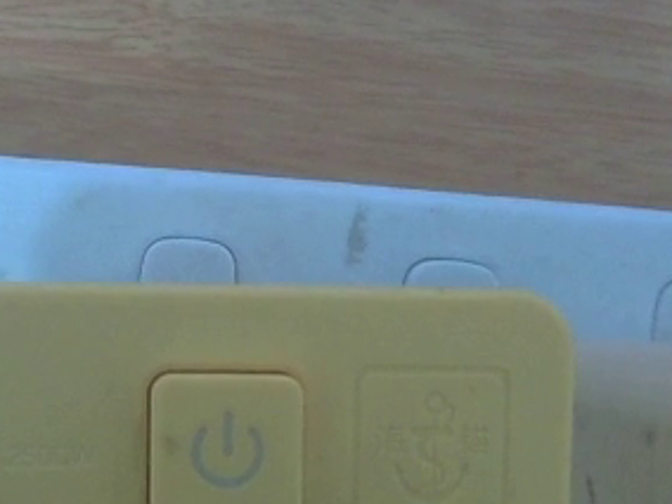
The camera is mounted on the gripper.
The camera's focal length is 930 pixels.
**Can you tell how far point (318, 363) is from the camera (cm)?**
7.5

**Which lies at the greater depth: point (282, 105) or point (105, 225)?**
point (282, 105)

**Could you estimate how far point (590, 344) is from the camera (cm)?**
14.8

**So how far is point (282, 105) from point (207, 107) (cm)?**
1.4

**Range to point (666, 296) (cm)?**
15.9

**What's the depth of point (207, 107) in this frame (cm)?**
17.8

